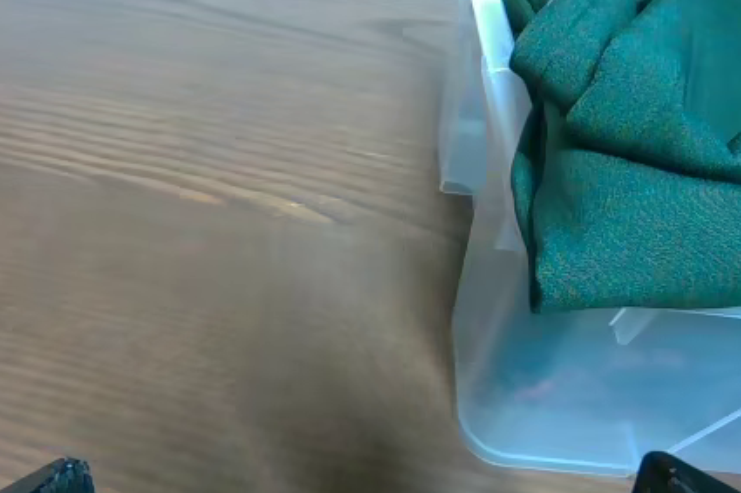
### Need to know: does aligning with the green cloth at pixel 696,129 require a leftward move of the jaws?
No.

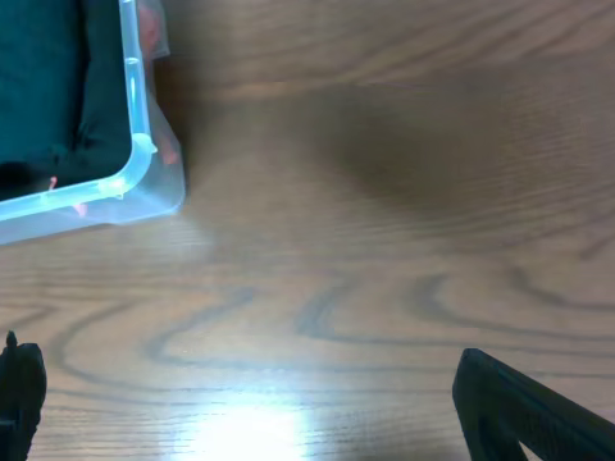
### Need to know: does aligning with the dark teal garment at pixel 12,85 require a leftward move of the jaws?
Yes.

